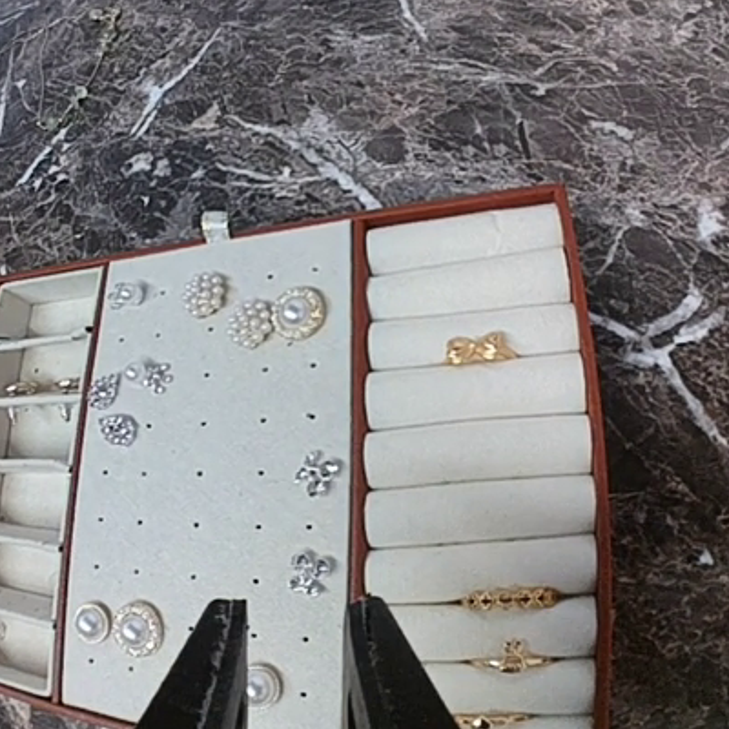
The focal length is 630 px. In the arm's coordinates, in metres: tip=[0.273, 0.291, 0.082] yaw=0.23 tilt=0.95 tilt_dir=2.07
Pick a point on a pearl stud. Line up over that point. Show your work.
Pearl stud: at (265, 682)
Spot straight below the gripper: (389, 609)
Error right in the picture ≈ -0.027 m
Error up in the picture ≈ -0.018 m
Picture right, in the arm's axes = (cos(yaw), sin(yaw)) = (cos(0.23), sin(0.23)) = (0.974, 0.228)
Picture up, in the arm's axes = (-sin(yaw), cos(yaw)) = (-0.228, 0.974)
Move = error right × picture right + error up × picture up = -0.027 × (0.974, 0.228) + (-0.018) × (-0.228, 0.974) = (-0.022, -0.024) m
New position = tip + move = (0.273, 0.291) + (-0.022, -0.024) = (0.251, 0.267) m
Distance to move = √((-0.022)² + (-0.024)²) = 0.033 m
Lined up before moving (within 0.02 m)? 0.033 ≥ 0.02, so no
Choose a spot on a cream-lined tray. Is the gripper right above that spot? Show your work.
Cream-lined tray: at (221, 472)
Spot straight below the gripper: (389, 609)
Error right in the picture ≈ -0.040 m
Error up in the picture ≈ 0.038 m
Picture right, in the arm's axes = (cos(yaw), sin(yaw)) = (cos(0.23), sin(0.23)) = (0.974, 0.228)
Picture up, in the arm's axes = (-sin(yaw), cos(yaw)) = (-0.228, 0.974)
Move = error right × picture right + error up × picture up = -0.040 × (0.974, 0.228) + 0.038 × (-0.228, 0.974) = (-0.048, 0.028) m
New position = tip + move = (0.273, 0.291) + (-0.048, 0.028) = (0.225, 0.319) m
Distance to move = √((-0.048)² + 0.028²) = 0.056 m
Lined up (within 0.02 m)? 0.056 ≥ 0.02, so no
